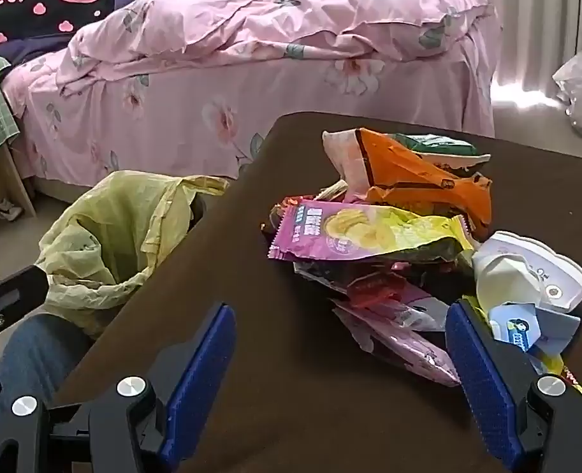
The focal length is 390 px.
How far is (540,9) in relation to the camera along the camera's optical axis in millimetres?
1580

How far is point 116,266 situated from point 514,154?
55.9cm

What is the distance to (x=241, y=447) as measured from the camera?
0.671 feet

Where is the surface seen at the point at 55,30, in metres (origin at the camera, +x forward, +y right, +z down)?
(1.528, -1.234, -0.992)

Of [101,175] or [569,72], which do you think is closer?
[101,175]

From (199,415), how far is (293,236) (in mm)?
168

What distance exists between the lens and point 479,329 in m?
0.093

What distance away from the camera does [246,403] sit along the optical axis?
228mm

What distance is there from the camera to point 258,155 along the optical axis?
483 millimetres

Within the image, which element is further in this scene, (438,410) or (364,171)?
(364,171)

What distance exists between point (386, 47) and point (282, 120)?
0.204 meters

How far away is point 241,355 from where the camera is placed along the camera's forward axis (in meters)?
0.257

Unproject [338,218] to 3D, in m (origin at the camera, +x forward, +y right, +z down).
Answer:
(0.260, 0.031, -0.012)

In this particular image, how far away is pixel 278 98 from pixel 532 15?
188.5 centimetres

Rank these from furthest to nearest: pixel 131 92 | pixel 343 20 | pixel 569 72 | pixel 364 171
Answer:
pixel 569 72, pixel 131 92, pixel 343 20, pixel 364 171

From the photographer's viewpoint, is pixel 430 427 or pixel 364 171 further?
pixel 364 171

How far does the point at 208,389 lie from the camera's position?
95 mm

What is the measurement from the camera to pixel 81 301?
337mm

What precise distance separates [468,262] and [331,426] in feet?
0.484

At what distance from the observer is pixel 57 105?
1.134 meters

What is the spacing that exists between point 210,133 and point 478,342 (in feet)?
2.734

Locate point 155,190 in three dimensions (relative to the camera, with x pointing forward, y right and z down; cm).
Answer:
(46.1, -16.7, -5.3)

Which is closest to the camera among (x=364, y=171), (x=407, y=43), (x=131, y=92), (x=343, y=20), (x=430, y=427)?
(x=430, y=427)
